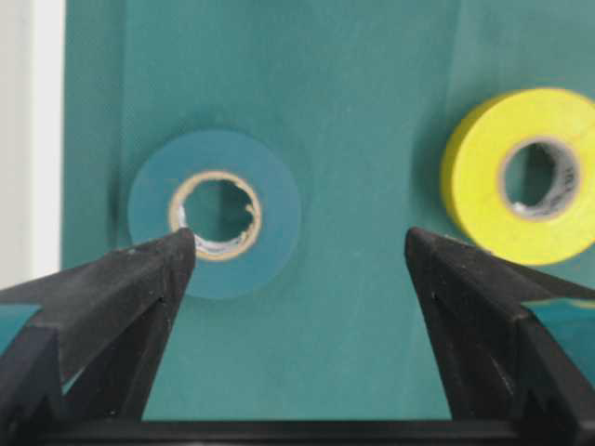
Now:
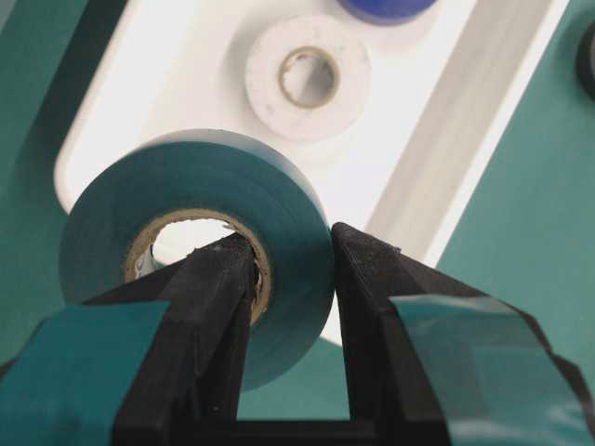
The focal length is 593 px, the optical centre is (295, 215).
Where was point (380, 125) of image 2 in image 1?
out of view
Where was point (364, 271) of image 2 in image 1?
on the gripper
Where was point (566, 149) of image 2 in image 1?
[229, 22]
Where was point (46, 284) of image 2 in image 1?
out of view
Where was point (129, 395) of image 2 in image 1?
on the gripper
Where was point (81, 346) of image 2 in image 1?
on the gripper
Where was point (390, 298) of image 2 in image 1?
on the gripper
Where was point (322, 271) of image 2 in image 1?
moved
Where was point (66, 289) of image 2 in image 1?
moved
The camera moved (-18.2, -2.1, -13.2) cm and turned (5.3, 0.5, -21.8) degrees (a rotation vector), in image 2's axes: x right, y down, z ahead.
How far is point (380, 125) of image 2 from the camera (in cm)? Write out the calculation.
Same point in image 1: out of view, so can't triangulate
Depth by eye ≈ 38.8 cm
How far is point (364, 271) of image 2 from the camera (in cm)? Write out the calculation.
Same point in image 1: it moves with the camera, so can't triangulate
Depth by eye ≈ 12.3 cm
